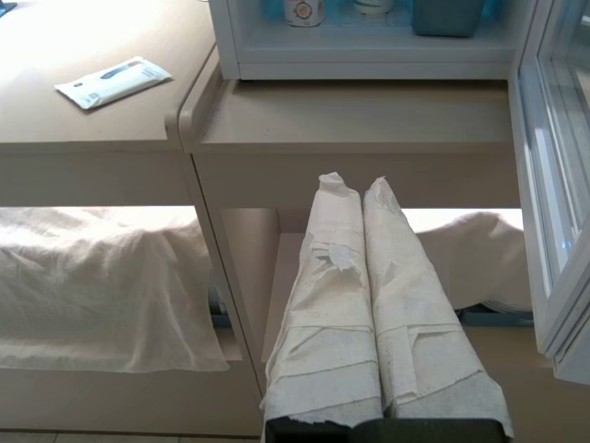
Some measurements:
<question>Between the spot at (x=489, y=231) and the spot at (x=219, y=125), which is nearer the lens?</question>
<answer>spot at (x=219, y=125)</answer>
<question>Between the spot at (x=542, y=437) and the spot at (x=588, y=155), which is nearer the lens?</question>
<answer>spot at (x=588, y=155)</answer>
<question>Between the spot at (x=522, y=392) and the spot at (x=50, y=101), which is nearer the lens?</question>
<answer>spot at (x=50, y=101)</answer>
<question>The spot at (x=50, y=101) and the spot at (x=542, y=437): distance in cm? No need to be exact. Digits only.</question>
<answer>118</answer>
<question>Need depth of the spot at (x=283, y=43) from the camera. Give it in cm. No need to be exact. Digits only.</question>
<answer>55</answer>
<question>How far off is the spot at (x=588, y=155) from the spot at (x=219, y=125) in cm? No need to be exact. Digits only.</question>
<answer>37</answer>
